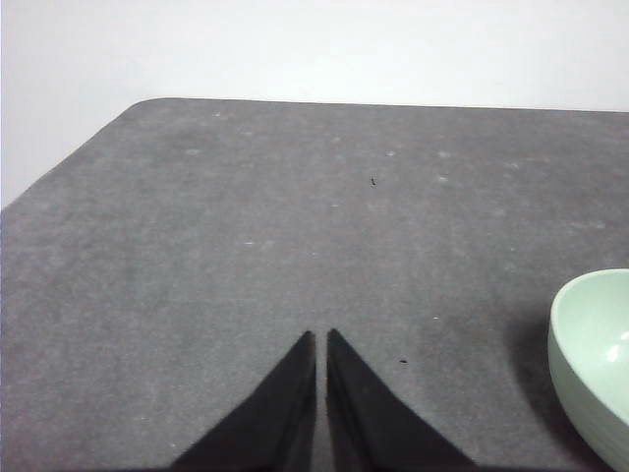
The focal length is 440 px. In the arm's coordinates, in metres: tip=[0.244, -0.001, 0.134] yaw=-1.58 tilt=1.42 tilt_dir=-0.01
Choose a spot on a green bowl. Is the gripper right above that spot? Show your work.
Green bowl: at (595, 359)
Where the gripper would land: below the picture
Offset right in the picture ≈ 0.159 m
Offset up in the picture ≈ 0.099 m
Picture right, in the arm's axes = (cos(yaw), sin(yaw)) = (cos(-1.58), sin(-1.58)) = (-0.009, -1.000)
Picture up, in the arm's axes = (-sin(yaw), cos(yaw)) = (1.000, -0.009)
Move = offset right × picture right + offset up × picture up = 0.159 × (-0.009, -1.000) + 0.099 × (1.000, -0.009) = (0.098, -0.160) m
New position = tip + move = (0.244, -0.001) + (0.098, -0.160) = (0.342, -0.161) m
Length of the move = √(0.098² + (-0.160)²) = 0.188 m
Lined up (within 0.02 m)? 0.188 ≥ 0.02, so no
